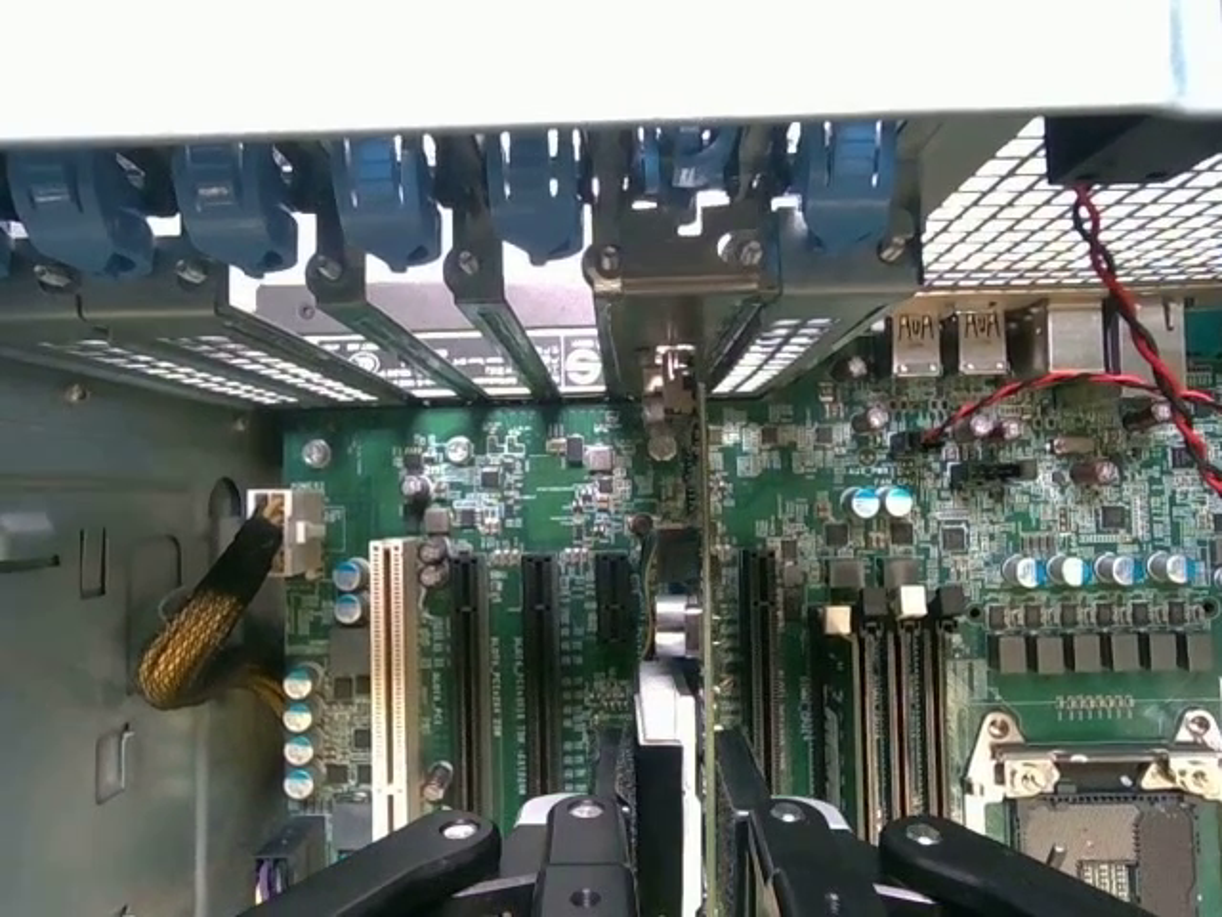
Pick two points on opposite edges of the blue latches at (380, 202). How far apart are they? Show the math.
Physical size ≈ 1.2 cm
Edge pixels: (339, 211), (432, 192)
Size in pixels = √((432 - 339)² + (211 - 192)²) = 95 px
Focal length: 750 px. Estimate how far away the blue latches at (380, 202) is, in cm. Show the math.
Distance = focal length · physical size / size in pixels = 750 · 1.2 / 95 = 9.5 cm
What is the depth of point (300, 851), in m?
0.20
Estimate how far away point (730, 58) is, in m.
0.07
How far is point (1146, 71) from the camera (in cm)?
6.6
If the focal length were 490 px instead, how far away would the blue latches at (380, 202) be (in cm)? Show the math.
Distance = focal length · physical size / size in pixels = 490 · 1.2 / 95 = 6.2 cm
